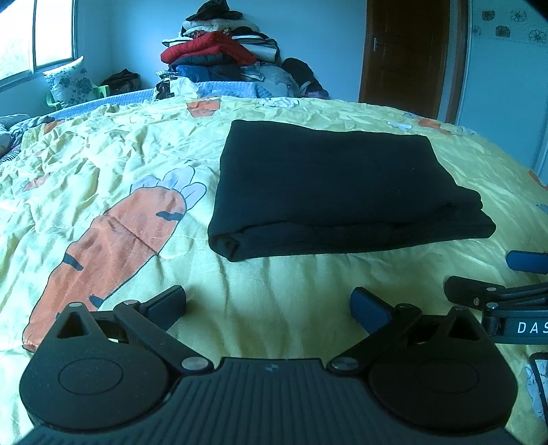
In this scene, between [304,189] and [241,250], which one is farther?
[304,189]

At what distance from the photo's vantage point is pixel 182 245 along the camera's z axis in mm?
180

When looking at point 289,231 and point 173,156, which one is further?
point 173,156

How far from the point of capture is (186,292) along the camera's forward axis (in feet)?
0.489

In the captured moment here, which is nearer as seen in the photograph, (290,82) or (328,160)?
(328,160)

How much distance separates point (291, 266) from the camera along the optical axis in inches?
6.64

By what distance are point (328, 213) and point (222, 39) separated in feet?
6.003

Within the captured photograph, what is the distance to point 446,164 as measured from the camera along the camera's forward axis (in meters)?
0.325

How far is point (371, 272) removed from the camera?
16.5 cm

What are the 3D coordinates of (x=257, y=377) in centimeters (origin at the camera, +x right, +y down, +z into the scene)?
(-0.4, 3.6, 5.5)

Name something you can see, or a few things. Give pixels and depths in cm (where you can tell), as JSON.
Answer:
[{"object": "floral pillow", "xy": [69, 80]}, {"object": "window", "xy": [38, 34]}, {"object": "yellow bedspread", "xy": [137, 154], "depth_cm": 30.8}, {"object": "brown door", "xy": [408, 55], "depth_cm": 177.5}]

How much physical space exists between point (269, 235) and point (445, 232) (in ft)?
0.514

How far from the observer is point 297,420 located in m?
0.042

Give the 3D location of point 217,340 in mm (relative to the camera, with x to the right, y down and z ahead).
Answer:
(-29, 58, 125)

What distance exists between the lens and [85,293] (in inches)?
5.37

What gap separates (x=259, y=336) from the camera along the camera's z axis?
0.421 ft

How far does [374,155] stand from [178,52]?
1883mm

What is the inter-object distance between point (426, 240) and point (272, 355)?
15.7cm
